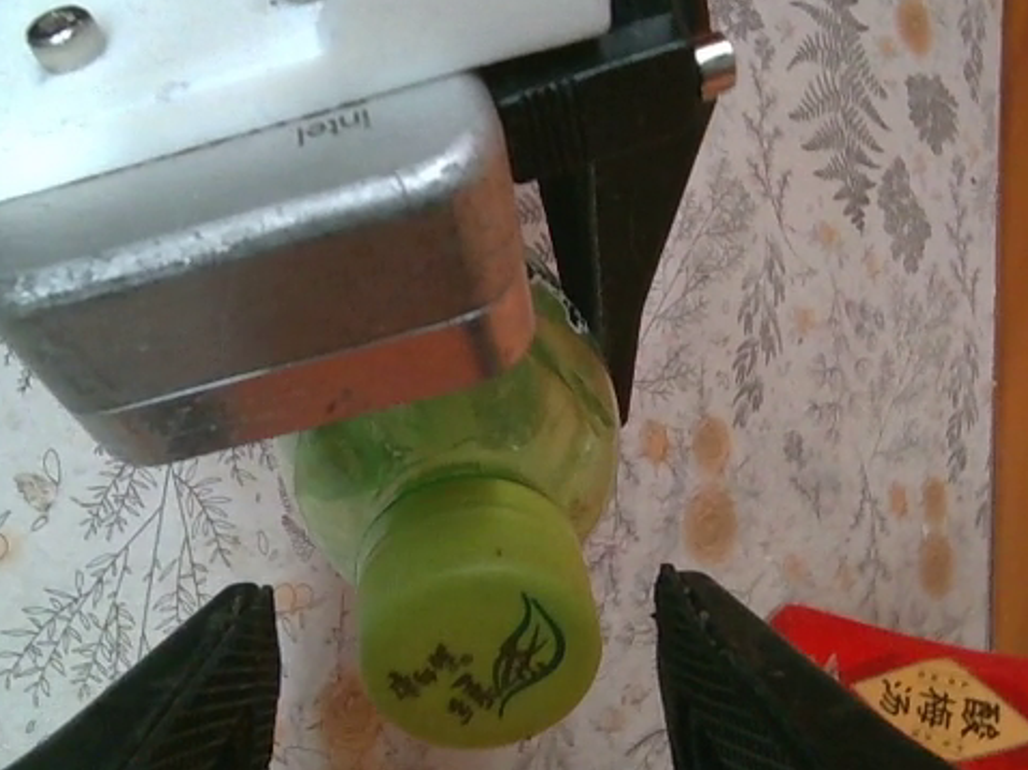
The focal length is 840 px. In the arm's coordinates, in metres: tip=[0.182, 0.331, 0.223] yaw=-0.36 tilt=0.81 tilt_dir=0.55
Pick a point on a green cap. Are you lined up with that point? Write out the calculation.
Green cap: at (474, 639)
Spot straight below the gripper: (450, 610)
Offset right in the image: about 0.004 m
Offset up in the image: about -0.004 m
Image right, in the arm's axes = (cos(yaw), sin(yaw)) = (cos(-0.36), sin(-0.36)) = (0.936, -0.352)
Image up, in the arm's axes = (-sin(yaw), cos(yaw)) = (0.352, 0.936)
Move = offset right * image right + offset up * image up = 0.004 * (0.936, -0.352) + (-0.004) * (0.352, 0.936) = (0.002, -0.005) m
New position = tip + move = (0.182, 0.331) + (0.002, -0.005) = (0.184, 0.326) m
Length of the move = sqrt(0.002^2 + (-0.005)^2) = 0.005 m
Lined up (within 0.02 m)? 0.005 < 0.02, so yes
